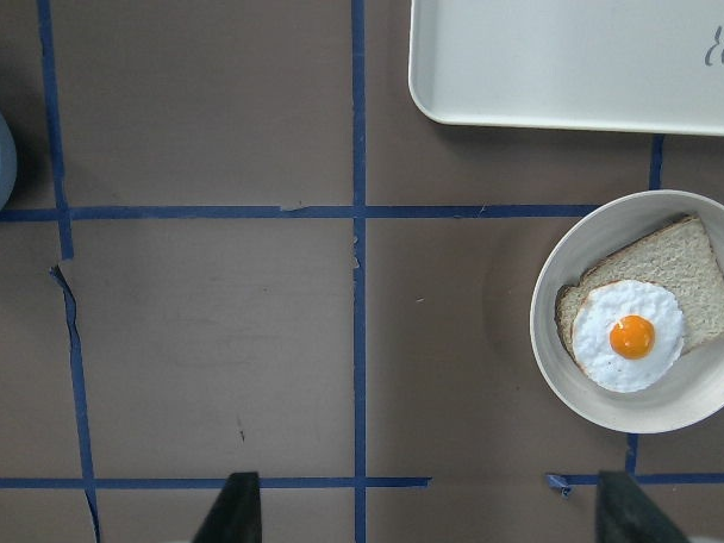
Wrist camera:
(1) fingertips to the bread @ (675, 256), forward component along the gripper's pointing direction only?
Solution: 290 millimetres more.
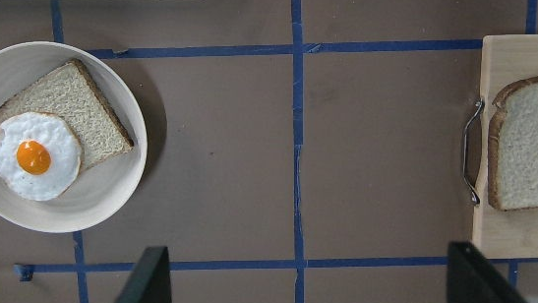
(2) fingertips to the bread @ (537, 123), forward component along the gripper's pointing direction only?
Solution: 295 millimetres more.
